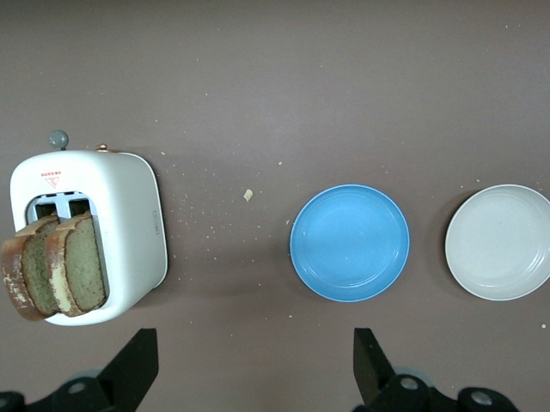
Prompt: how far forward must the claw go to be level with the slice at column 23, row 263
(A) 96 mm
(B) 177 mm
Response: B

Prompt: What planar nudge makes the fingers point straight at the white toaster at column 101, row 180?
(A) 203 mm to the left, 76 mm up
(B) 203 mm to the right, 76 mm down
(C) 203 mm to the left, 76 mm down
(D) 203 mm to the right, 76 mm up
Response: A

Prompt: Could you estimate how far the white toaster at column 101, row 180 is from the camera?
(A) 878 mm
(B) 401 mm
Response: B

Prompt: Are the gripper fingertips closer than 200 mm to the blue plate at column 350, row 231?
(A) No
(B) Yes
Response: A

